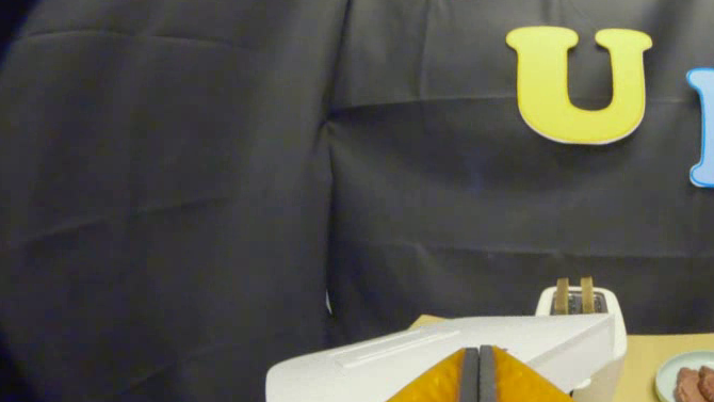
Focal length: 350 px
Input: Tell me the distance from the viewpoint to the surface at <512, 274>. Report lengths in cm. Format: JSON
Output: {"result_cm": 72.0}
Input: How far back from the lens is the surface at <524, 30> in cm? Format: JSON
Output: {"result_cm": 65.1}
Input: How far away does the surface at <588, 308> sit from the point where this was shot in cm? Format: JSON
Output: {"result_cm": 38.5}
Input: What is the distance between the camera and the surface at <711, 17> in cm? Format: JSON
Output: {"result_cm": 34.4}
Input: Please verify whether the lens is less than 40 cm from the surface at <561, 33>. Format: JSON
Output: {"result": false}
